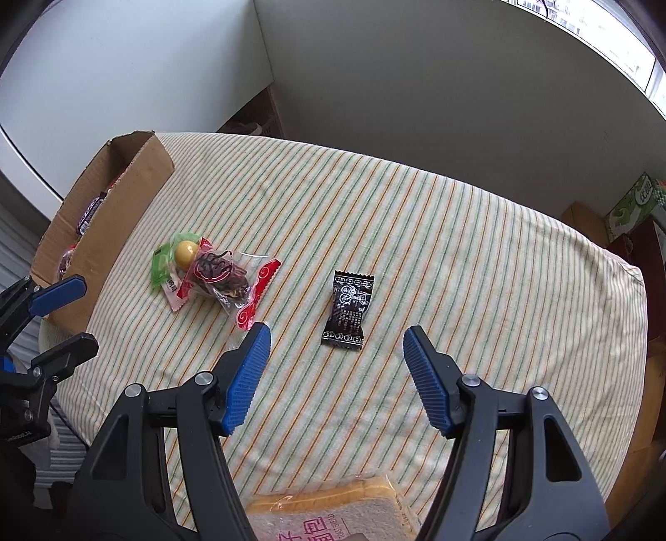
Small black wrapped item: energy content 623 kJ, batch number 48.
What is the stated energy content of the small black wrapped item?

623 kJ

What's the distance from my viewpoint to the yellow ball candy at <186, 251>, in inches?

7.8 inches

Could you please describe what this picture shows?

The picture shows a robotic gripper with blue pads above a striped cloth on which several wrapped items lie, with an open cardboard box at the left.

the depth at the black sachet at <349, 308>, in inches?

6.7 inches

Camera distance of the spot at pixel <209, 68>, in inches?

15.9 inches

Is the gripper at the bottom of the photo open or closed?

The gripper is open.

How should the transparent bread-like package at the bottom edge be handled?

Gently, without squeezing it.

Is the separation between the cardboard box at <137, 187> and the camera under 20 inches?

yes

